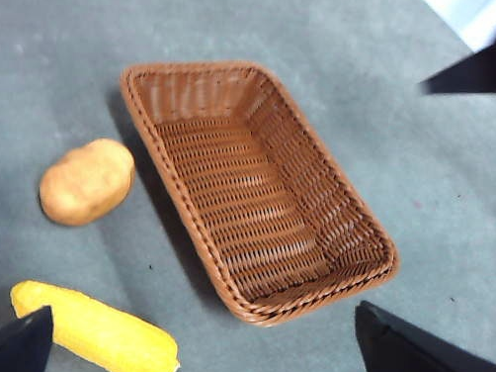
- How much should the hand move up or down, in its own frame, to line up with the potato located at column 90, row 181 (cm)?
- down by 2.4 centimetres
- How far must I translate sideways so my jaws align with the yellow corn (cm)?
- left by 8.6 centimetres
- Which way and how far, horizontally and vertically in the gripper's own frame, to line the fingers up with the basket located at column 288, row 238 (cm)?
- right by 8.7 centimetres and down by 10.5 centimetres
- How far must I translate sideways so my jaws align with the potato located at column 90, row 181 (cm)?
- left by 9.7 centimetres
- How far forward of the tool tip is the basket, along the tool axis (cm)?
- 32.5 centimetres
